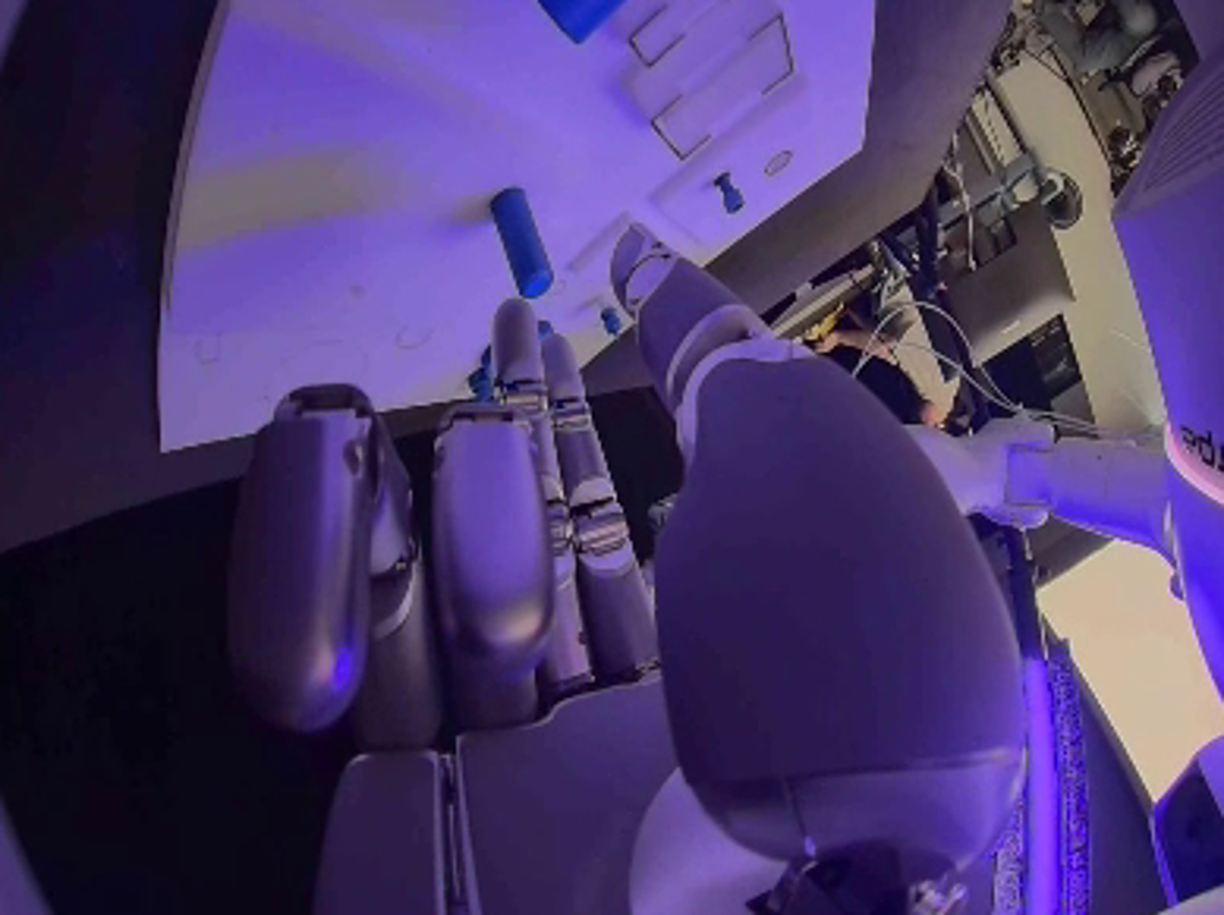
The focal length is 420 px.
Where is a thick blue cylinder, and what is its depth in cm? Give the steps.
Position in the image: (511, 212)
Opposite edges: (503, 190), (540, 294)
Size in the image = √((540 - 503)² + (294 - 190)²) = 110 px
Physical size ≈ 4.7 cm
Depth = focal length × physical size / size in the image = 420 × 4.7 / 110 = 17.9 cm
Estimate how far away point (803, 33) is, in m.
0.173
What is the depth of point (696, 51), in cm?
14.4
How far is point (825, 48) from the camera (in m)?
0.191
